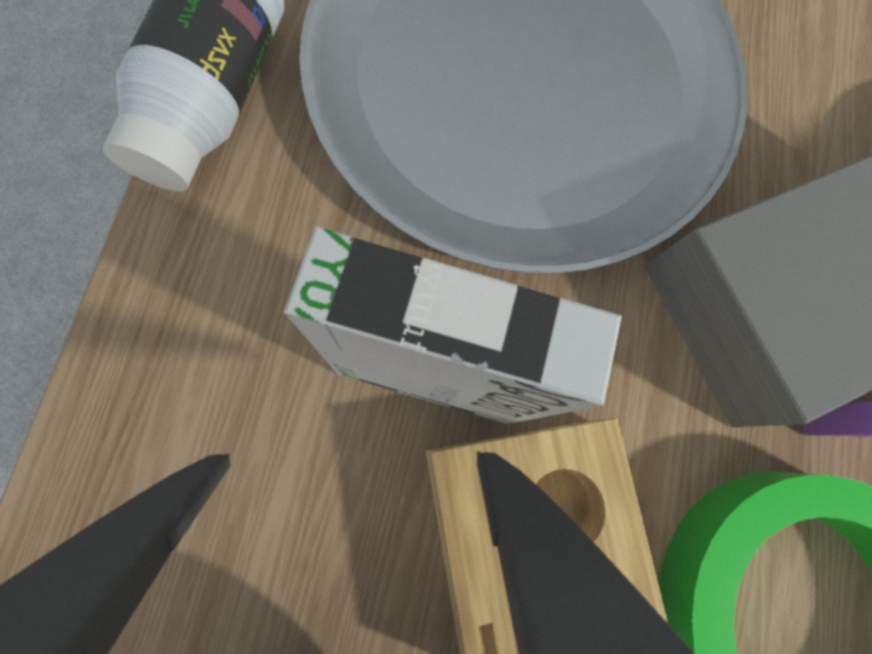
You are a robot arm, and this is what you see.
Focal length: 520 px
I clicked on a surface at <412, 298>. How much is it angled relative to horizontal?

about 0 deg

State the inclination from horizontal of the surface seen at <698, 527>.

about 90 deg

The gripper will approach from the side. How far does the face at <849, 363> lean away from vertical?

about 90 deg

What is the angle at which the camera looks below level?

about 77 deg

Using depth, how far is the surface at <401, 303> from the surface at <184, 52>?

about 14.6 cm

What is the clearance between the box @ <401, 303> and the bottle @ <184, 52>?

about 8.1 cm

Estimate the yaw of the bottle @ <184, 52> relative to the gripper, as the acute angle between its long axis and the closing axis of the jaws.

about 74 deg

